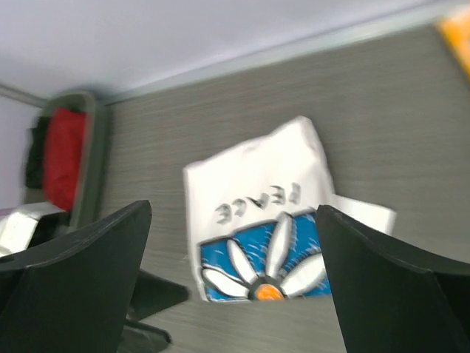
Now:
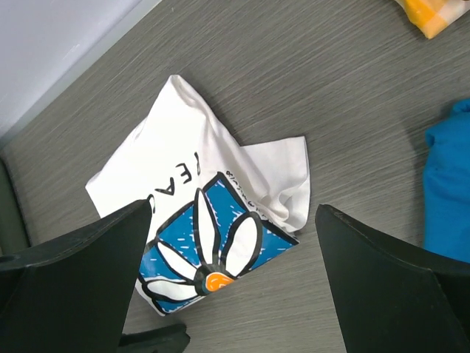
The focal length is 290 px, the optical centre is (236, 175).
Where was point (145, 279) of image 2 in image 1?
[205, 264]
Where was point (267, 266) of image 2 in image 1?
[313, 299]
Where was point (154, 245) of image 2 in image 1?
[224, 240]
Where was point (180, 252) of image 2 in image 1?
[247, 256]
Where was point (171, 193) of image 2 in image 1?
[259, 205]
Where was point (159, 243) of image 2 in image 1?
[230, 240]
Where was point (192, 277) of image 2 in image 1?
[248, 280]
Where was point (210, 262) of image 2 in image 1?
[269, 274]
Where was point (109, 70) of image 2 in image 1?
[240, 85]
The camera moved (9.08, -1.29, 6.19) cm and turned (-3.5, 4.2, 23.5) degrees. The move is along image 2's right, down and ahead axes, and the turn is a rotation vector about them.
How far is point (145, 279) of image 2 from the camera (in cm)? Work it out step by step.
Same point in image 1: (205, 264)
Lens distortion: small
Corrected for the turn = (205, 264) rotated by (3.5, -4.2, -23.5) degrees = (219, 255)
Disparity in x = 219 − 145 = 74 px
Pixels from centre = 219 − 236 = -17 px
Depth = (focal length × move right − pixels from centre × move ahead) / disparity = (290 × 9.08 − (-17) × 6.19) / 74 = (2633.2 − (-105.23)) / 74 = 2738.43 / 74 = 37.0 cm
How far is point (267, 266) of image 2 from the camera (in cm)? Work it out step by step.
Same point in image 1: (313, 299)
Lens distortion: small
Corrected for the turn = (313, 299) rotated by (3.5, -4.2, -23.5) degrees = (327, 242)
Disparity in x = 327 − 267 = 60 px
Pixels from centre = 327 − 236 = 91 px
Depth = (focal length × move right − pixels from centre × move ahead) / disparity = (290 × 9.08 − 91 × 6.19) / 60 = (2633.2 − 563.29) / 60 = 2069.91 / 60 = 34.5 cm
